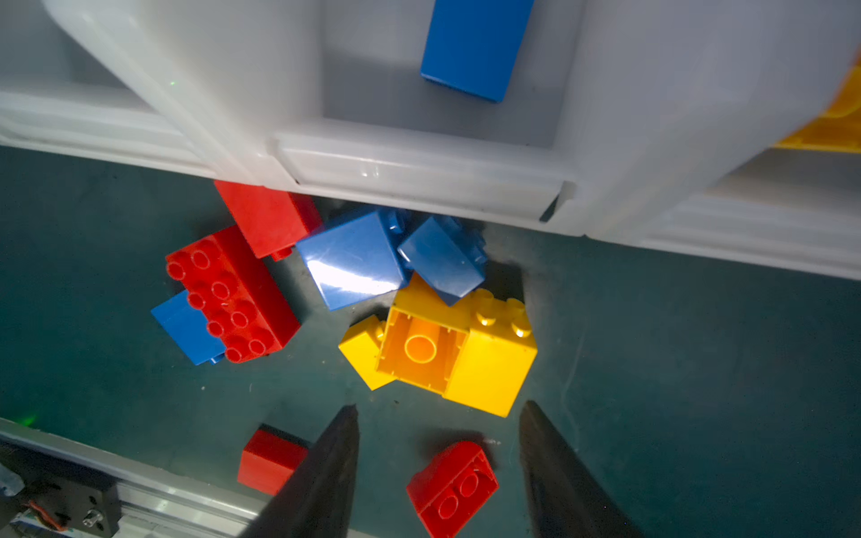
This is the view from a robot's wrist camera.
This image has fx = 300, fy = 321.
If the long red brick at <233, 298> slid a bit rightward in the camera's view, would the room between it and the gripper become larger or smaller? Answer: Smaller
If a robot asked for the rightmost of the stored blue brick at <476, 46> and the square red brick at <266, 219> picked the stored blue brick at <476, 46>, did it make a mistake? Answer: No
In a mirrored copy of this image, which would be further left, the flat blue brick at <186, 331> or the small yellow brick at <363, 349>? Answer: The small yellow brick
If the robot pushed the square red brick at <266, 219> sideways toward the stored blue brick at <476, 46>, would it push to the right or left, as seen by the camera? Answer: Right
